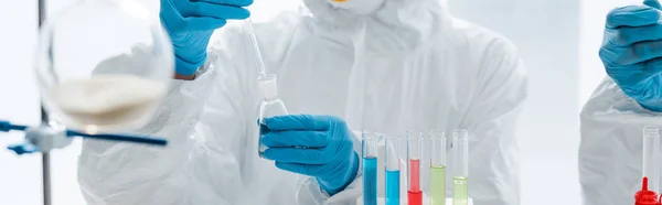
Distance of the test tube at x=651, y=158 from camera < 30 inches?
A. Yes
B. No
B
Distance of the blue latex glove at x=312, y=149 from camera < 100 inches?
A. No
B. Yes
B
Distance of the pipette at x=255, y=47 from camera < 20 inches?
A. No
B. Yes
A
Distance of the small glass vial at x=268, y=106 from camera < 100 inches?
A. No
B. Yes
B
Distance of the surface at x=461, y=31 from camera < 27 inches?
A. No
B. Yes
A
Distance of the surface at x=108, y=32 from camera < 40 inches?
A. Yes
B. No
A
